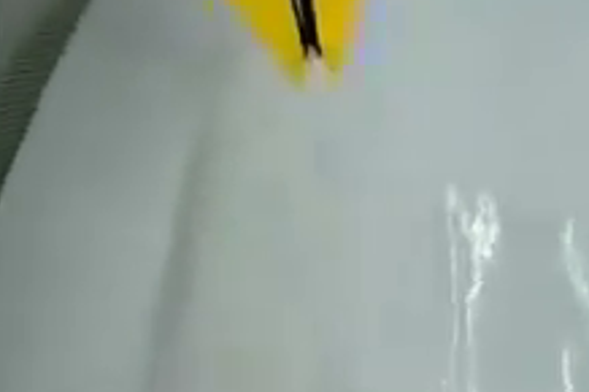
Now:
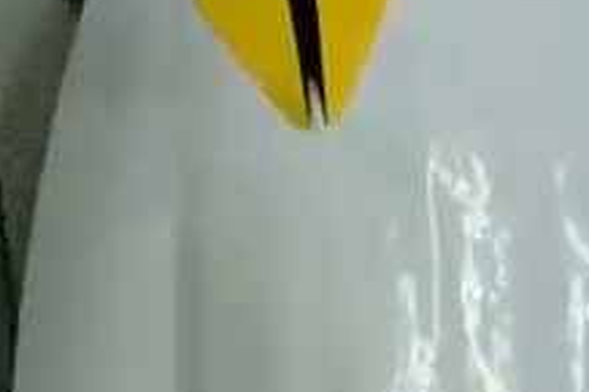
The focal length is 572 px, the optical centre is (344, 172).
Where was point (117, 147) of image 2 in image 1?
[103, 112]
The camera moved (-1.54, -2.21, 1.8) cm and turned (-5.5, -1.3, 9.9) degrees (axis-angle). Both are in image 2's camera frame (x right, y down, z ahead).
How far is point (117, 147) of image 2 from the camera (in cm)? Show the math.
Same point in image 1: (103, 112)
Lens distortion: too large to triangulate
Depth ≈ 23.2 cm
